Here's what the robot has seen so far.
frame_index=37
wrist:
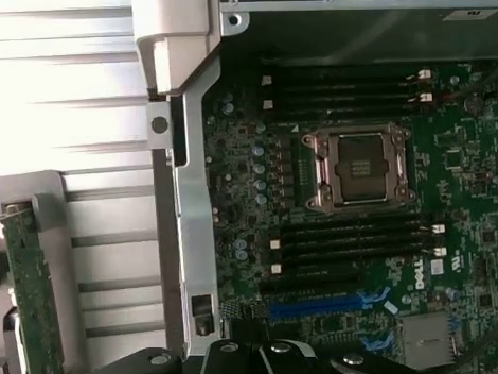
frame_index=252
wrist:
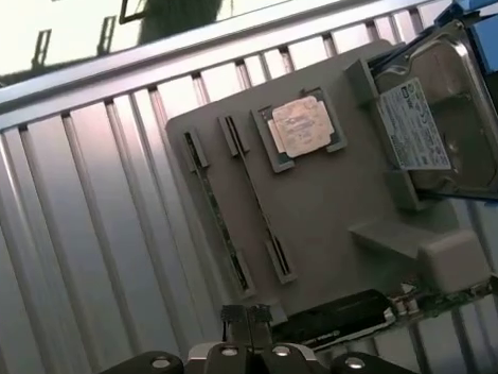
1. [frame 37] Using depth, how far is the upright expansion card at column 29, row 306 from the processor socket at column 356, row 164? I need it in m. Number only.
0.284
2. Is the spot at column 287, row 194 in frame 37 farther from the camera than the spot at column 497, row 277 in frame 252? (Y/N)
Y.
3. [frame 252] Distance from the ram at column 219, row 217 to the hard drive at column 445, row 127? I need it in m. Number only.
0.177
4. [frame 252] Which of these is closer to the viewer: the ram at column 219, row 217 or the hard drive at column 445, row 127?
hard drive
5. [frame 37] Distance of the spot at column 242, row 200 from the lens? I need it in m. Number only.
0.361
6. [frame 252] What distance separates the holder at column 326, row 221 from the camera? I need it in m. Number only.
0.363
